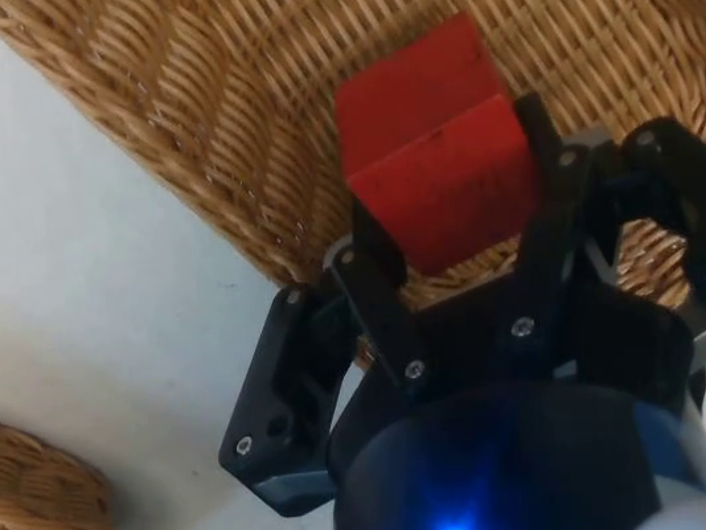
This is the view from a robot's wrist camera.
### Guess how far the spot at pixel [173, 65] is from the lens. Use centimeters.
26.1

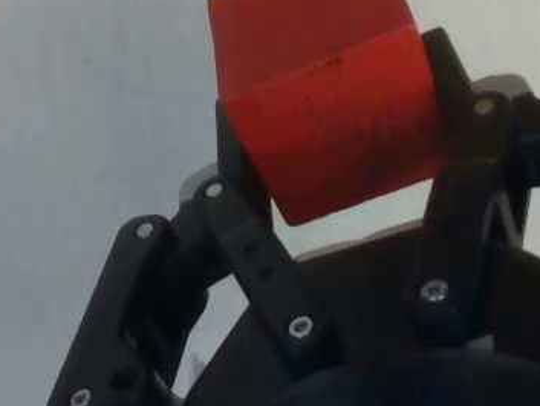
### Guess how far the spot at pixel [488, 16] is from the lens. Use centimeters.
44.2

